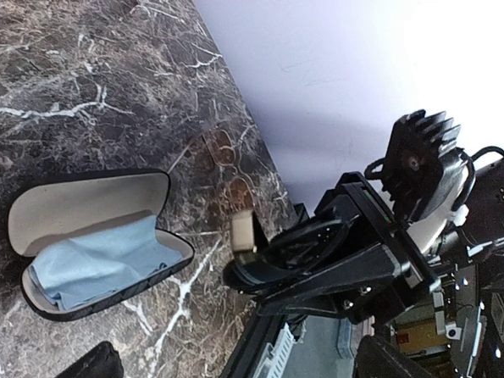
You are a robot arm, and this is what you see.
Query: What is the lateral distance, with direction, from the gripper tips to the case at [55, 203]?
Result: left: 13 centimeters
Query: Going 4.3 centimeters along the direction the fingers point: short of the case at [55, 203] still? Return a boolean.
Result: true
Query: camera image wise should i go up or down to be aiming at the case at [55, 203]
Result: up
